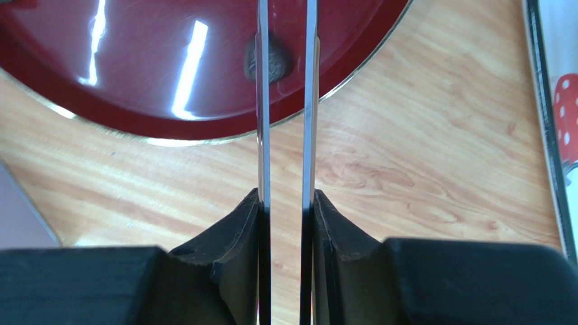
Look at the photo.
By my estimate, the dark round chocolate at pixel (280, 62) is 7.0 inches from the camera.
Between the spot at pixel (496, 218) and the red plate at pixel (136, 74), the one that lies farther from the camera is the spot at pixel (496, 218).
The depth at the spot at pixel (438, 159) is 8.6 inches.
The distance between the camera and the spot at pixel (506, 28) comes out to 7.2 inches.
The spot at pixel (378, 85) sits 7.8 inches from the camera.
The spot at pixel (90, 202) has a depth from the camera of 9.4 inches.
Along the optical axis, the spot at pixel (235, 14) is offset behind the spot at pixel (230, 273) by 4.5 inches.
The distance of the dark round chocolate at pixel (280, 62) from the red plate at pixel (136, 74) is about 3.9 inches.
